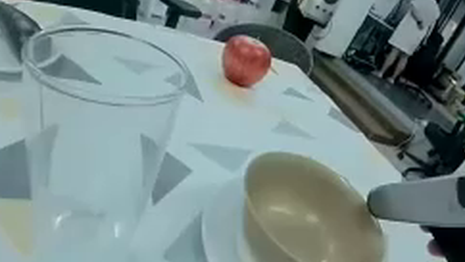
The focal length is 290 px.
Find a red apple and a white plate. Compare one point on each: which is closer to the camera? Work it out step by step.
Red apple: at (246, 60), depth ≈ 42.7 cm
White plate: at (223, 241), depth ≈ 20.3 cm
Depths: 20.3 < 42.7
Closer: white plate
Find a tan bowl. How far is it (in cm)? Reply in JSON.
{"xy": [308, 216], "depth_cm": 24.3}
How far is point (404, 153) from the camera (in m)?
2.590
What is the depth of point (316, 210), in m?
0.242
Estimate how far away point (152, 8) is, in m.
2.992
